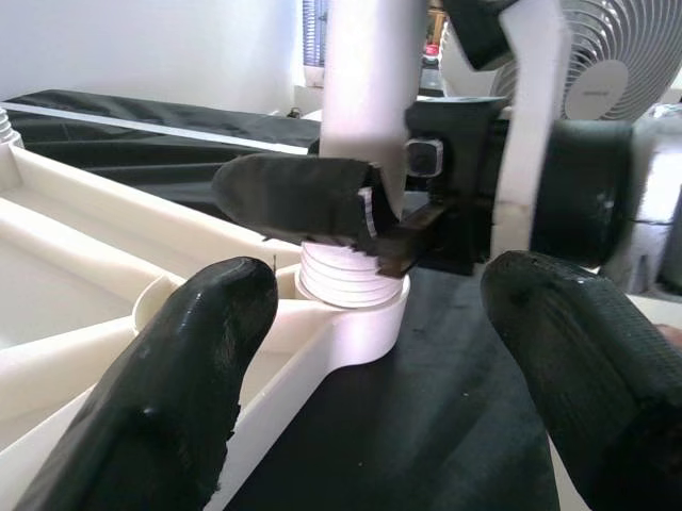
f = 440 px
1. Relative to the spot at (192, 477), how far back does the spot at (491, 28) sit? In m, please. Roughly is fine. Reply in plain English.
The front-to-back separation from the spot at (192, 477) back to the spot at (491, 28) is 0.05 meters.
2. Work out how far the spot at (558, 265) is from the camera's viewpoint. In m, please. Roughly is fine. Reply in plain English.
The depth of the spot at (558, 265) is 0.08 meters.
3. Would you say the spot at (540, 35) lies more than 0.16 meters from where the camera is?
no
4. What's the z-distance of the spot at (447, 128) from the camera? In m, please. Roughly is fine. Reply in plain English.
The depth of the spot at (447, 128) is 0.12 meters.
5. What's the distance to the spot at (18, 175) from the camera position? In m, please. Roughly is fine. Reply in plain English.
The spot at (18, 175) sits 0.30 meters from the camera.
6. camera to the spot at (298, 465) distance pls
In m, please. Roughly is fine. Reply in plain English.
The range from the camera to the spot at (298, 465) is 0.16 meters.
